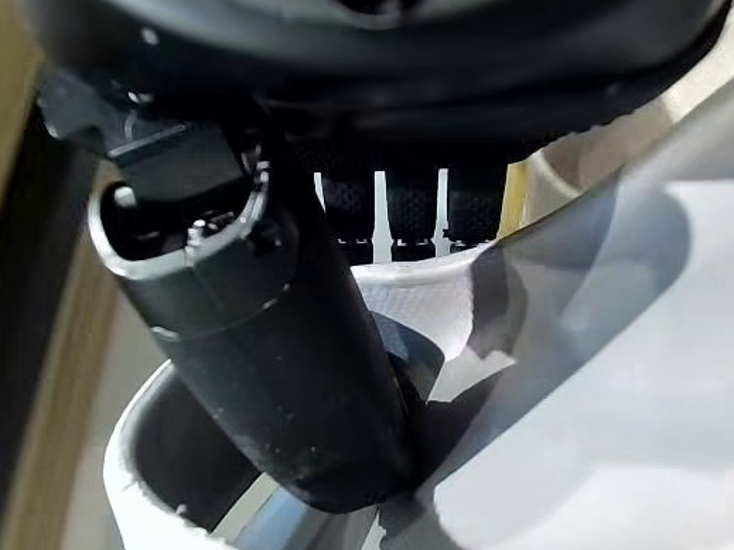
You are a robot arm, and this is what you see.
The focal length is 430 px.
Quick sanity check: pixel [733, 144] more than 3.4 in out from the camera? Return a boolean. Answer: true
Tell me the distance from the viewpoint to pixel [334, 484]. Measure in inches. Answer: 3.3 in
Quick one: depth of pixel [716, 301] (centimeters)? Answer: 9.4 cm
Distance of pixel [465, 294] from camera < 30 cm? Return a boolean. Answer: true
